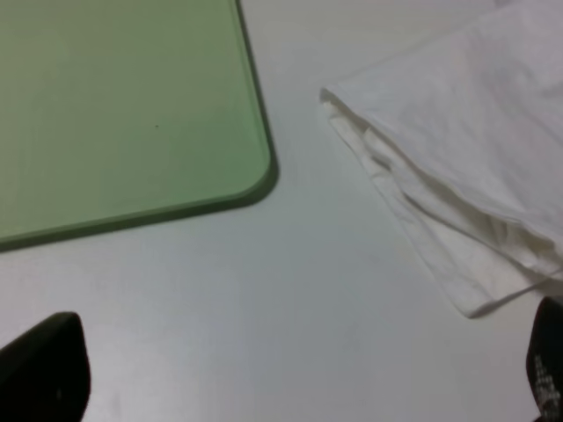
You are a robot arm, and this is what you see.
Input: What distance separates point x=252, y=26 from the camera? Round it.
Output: Approx. 0.47 m.
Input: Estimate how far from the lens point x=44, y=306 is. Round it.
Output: Approx. 0.35 m.
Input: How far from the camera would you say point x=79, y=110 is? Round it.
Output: Approx. 0.43 m.
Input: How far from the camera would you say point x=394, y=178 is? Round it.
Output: Approx. 0.39 m.
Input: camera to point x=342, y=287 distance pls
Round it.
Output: Approx. 0.35 m.
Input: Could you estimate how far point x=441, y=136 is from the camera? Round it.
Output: Approx. 0.40 m.
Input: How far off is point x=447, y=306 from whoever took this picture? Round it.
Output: Approx. 0.35 m.
